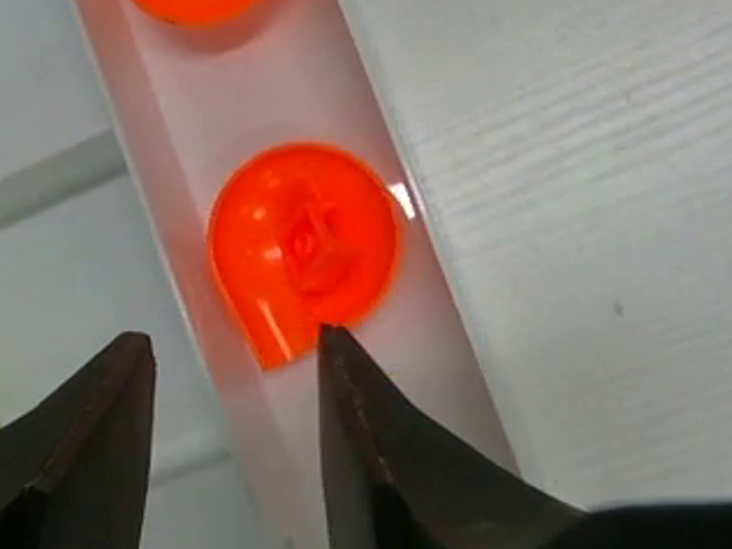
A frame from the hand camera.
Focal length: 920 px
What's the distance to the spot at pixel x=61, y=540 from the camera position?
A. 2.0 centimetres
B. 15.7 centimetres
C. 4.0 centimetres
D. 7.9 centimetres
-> D
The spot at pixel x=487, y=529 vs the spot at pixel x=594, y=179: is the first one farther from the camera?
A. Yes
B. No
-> B
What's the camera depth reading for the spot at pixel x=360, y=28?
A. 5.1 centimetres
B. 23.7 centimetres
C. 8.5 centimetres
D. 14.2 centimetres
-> B
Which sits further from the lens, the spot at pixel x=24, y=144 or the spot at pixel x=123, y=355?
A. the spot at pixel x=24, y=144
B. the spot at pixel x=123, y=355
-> A
